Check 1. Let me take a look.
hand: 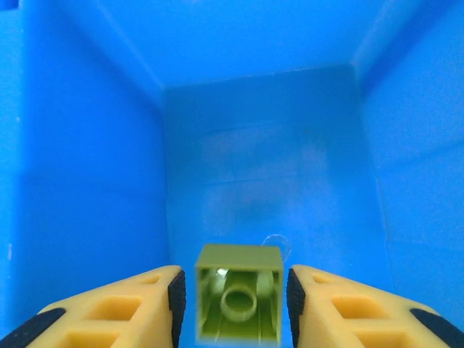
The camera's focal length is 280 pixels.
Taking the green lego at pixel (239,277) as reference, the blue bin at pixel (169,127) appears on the left side in the photo.
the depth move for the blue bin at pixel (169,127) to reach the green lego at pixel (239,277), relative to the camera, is closer
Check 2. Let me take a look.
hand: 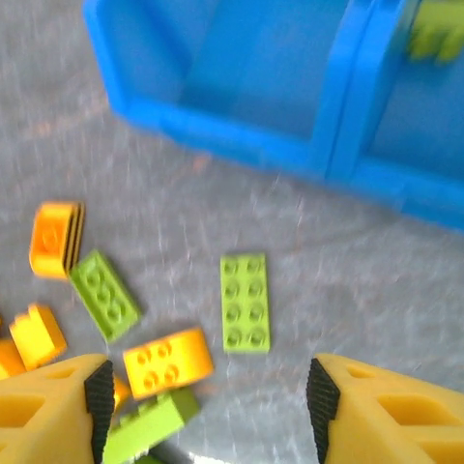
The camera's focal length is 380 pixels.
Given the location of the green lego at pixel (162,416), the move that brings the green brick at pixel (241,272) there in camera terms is 5.2 centimetres left, 8.8 centimetres down and 2.4 centimetres back.
